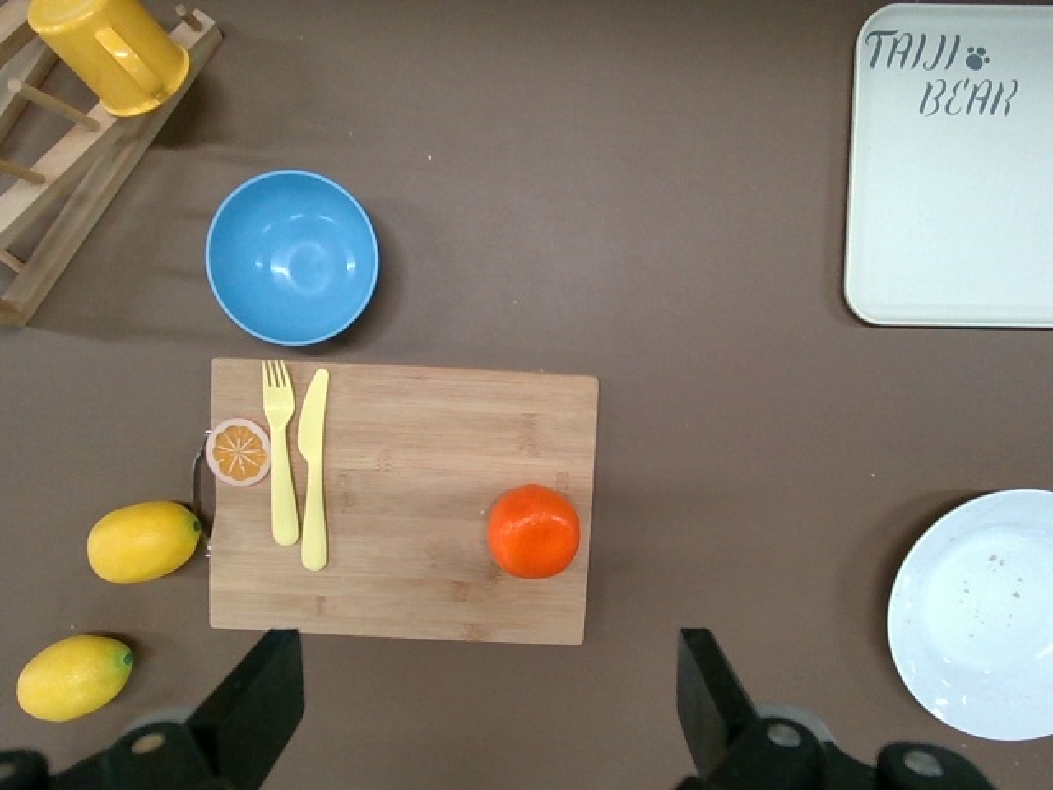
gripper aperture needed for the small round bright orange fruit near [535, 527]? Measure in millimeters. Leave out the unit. 72
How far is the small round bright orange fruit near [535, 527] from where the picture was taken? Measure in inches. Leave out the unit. 19.2
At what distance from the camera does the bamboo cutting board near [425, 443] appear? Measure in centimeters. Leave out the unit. 54.8
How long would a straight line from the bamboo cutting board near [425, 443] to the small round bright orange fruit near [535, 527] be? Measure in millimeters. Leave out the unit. 127
